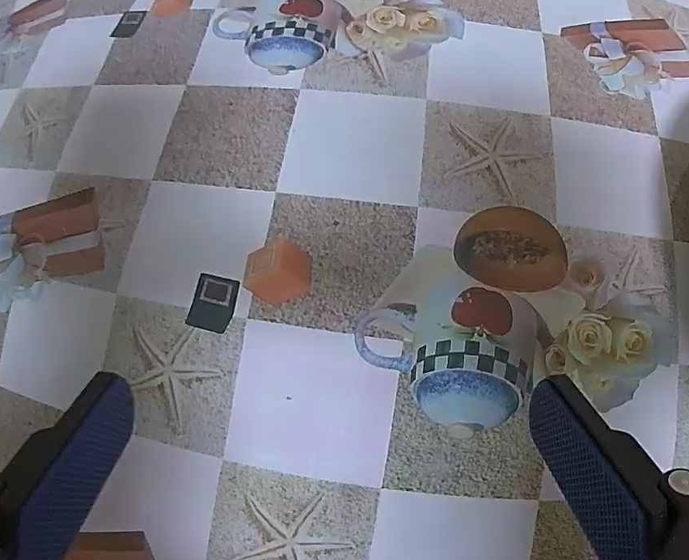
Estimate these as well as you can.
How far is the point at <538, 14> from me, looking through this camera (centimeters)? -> ~25.3 cm
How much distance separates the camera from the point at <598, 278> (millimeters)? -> ~209 mm
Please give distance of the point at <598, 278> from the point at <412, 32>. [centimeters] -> ~16.6 cm
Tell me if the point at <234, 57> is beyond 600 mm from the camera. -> nope
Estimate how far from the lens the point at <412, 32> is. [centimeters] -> ~25.3 cm
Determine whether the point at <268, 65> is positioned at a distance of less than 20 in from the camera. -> yep
